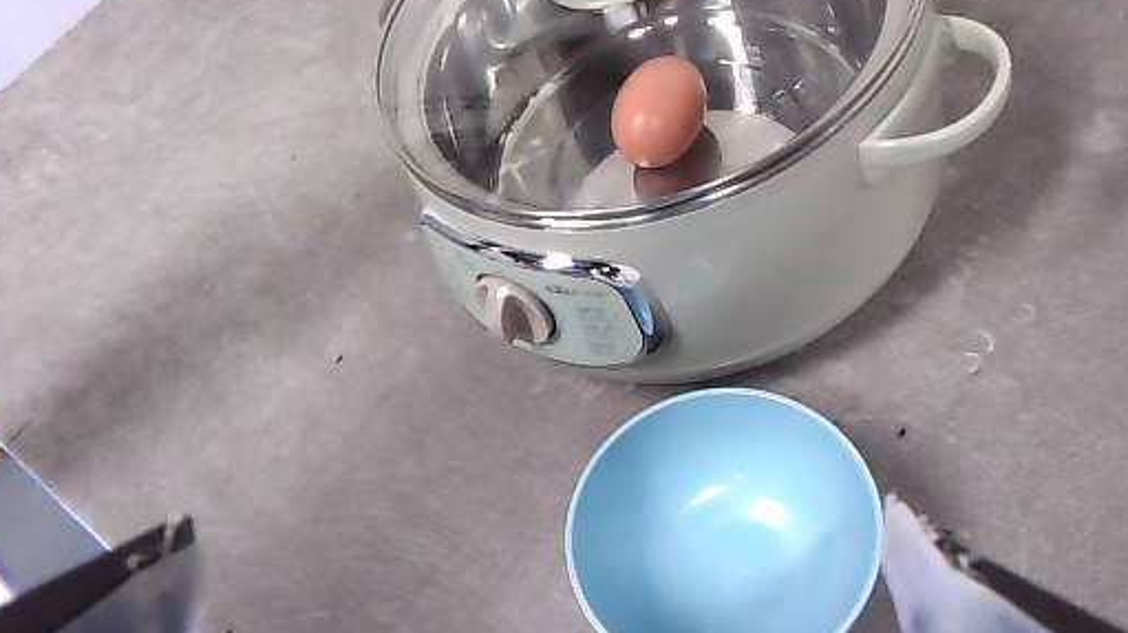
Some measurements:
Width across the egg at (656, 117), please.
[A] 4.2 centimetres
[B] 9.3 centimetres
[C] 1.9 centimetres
[A]
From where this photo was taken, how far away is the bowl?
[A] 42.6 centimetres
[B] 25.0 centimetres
[A]
